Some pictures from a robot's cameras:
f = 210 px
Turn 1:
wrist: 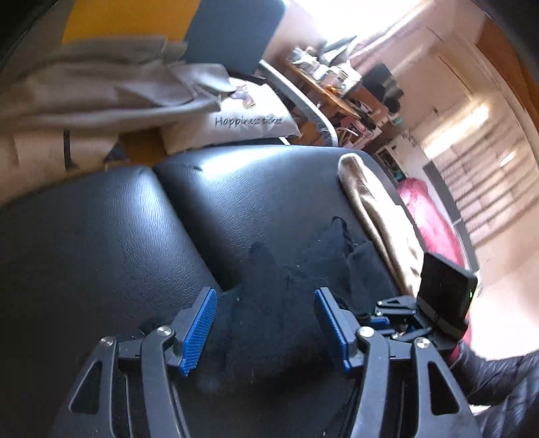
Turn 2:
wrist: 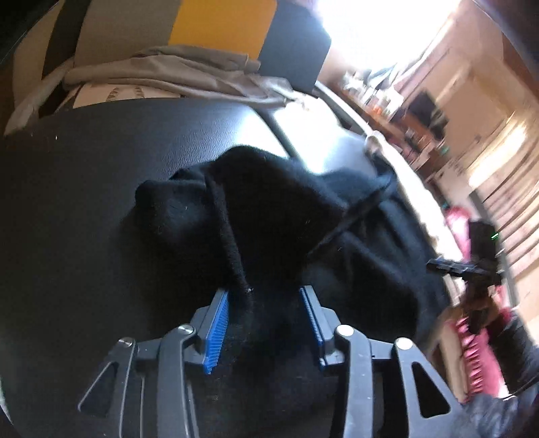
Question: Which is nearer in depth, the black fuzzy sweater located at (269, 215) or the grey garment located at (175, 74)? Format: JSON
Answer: {"result": "black fuzzy sweater"}

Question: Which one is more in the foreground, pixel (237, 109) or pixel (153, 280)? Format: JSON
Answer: {"result": "pixel (153, 280)"}

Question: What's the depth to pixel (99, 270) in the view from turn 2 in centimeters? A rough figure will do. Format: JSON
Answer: {"result_cm": 12}

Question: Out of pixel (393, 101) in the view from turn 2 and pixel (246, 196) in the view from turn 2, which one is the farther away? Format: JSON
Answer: {"result": "pixel (393, 101) in the view from turn 2"}

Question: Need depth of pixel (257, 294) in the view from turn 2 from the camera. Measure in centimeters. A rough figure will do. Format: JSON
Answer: {"result_cm": 15}

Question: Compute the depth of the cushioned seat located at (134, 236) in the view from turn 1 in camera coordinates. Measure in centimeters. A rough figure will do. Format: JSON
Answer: {"result_cm": 14}

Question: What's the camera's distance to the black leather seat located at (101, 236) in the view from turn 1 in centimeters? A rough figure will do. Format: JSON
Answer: {"result_cm": 12}

